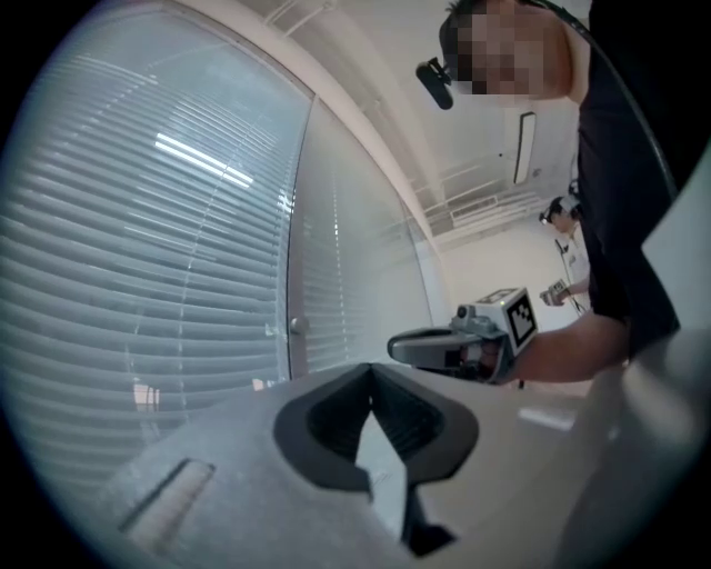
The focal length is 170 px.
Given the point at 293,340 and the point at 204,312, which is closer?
the point at 204,312

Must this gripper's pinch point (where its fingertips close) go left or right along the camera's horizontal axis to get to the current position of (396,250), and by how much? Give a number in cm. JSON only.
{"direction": "right", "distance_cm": 20.8}

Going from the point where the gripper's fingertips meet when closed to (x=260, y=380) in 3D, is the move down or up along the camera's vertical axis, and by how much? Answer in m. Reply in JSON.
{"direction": "down", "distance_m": 0.105}

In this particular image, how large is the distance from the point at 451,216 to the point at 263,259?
338.2 cm

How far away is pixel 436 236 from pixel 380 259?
9.552ft

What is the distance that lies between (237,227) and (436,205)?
11.640ft

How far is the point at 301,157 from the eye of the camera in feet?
1.437

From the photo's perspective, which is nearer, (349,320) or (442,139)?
(349,320)

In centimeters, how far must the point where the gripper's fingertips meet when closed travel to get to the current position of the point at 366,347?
37.5

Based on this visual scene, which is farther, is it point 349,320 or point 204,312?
point 349,320

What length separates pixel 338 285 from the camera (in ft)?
1.433

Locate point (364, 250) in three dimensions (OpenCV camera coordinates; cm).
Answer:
(2.9, -11.5, 61.4)

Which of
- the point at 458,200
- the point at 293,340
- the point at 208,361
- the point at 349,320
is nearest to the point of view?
the point at 208,361

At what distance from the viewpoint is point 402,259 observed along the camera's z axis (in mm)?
966

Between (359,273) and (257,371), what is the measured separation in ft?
1.286

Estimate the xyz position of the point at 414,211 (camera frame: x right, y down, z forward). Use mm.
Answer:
(763, -925, 2058)

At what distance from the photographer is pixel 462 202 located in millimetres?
2808

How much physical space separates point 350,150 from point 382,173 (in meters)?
0.537

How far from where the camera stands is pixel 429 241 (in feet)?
7.649

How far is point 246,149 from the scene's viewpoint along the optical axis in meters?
0.290

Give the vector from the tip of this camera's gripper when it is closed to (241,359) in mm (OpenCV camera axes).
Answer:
(-184, 66, 103)

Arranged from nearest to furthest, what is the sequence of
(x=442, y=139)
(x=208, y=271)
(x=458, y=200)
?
(x=208, y=271) < (x=442, y=139) < (x=458, y=200)

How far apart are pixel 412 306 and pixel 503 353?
0.757 meters

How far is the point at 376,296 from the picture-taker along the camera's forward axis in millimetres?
586

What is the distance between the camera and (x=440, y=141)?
1.832m

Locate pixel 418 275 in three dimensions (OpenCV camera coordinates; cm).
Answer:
(44.6, -4.8, 118.1)

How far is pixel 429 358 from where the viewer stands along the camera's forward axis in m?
0.163
